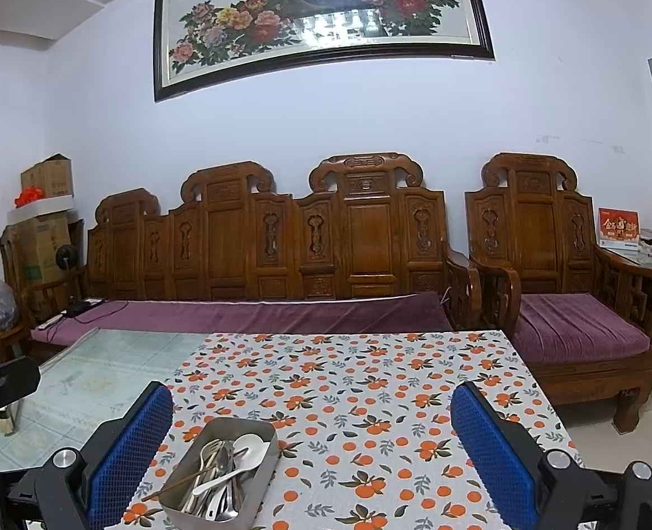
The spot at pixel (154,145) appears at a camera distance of 1.72 m.
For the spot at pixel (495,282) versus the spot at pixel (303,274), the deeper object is the spot at pixel (303,274).
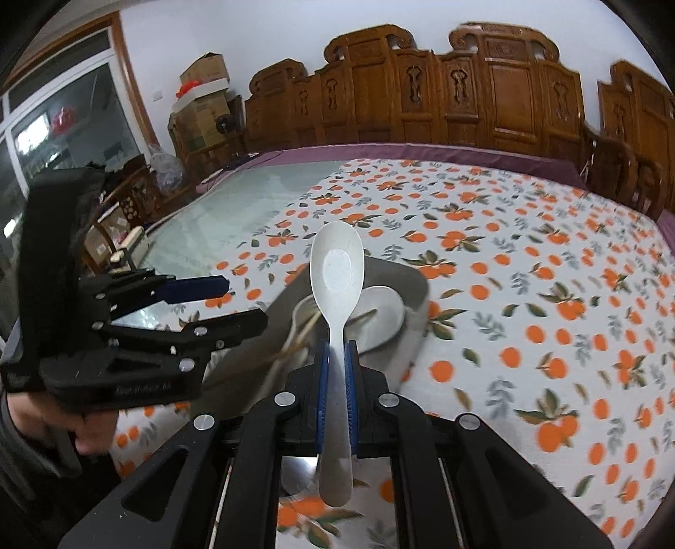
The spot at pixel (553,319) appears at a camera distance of 0.19 m.
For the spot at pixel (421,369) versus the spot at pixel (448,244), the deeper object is the spot at pixel (448,244).
